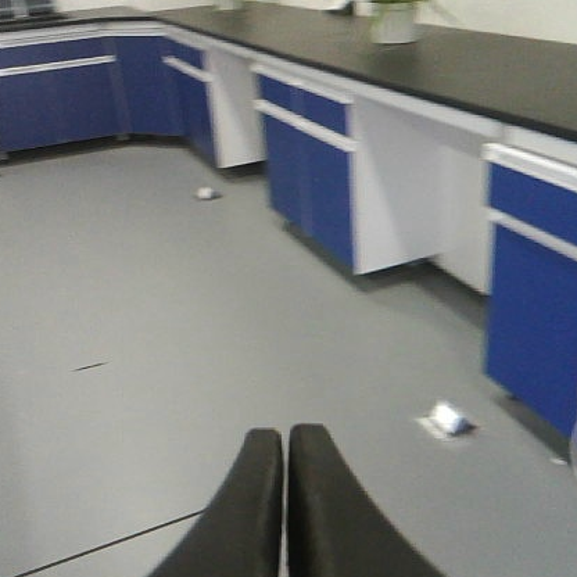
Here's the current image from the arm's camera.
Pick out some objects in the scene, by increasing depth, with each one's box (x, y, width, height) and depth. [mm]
- white plastic object: [419, 401, 55, 39], 1630 mm
- blue cabinet: [257, 74, 98, 194], 2281 mm
- blue cabinet: [164, 40, 54, 125], 3303 mm
- blue cabinet: [114, 36, 69, 100], 3735 mm

